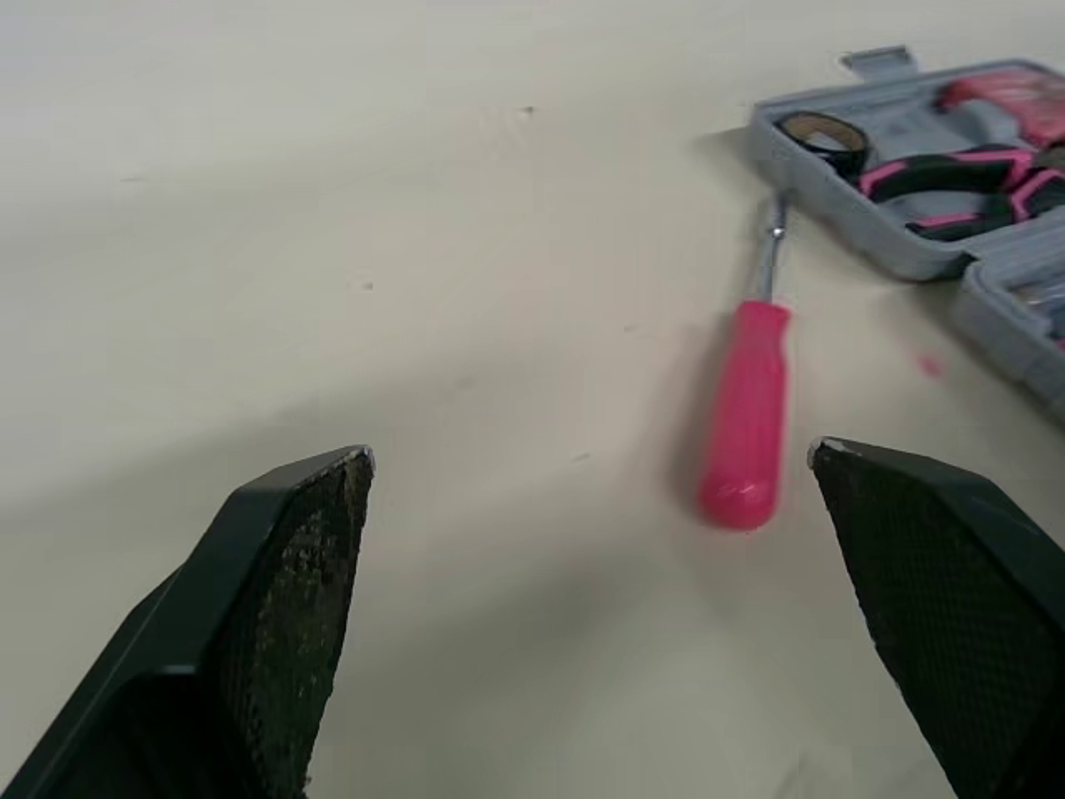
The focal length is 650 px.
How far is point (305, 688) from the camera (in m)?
0.07
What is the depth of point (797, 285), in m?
0.24
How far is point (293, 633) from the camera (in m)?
0.07
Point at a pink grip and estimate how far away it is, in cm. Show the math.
Position in the image: (741, 478)
Edges: (714, 409), (783, 420)
Apparent size = sqrt((783 - 714)**2 + (420 - 409)**2) = 70 px
Real size ~ 1.9 cm
Depth = focal length * real size / apparent size = 650 * 1.9 / 70 = 17.6 cm
